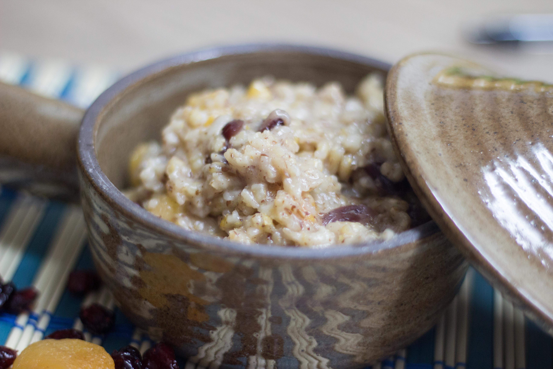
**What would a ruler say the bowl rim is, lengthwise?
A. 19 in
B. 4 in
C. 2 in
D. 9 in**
B.

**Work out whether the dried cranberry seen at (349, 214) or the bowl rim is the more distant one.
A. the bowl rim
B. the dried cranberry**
B.

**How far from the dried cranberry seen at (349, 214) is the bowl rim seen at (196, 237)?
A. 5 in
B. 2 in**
B.

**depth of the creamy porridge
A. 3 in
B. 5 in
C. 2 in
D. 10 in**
D.

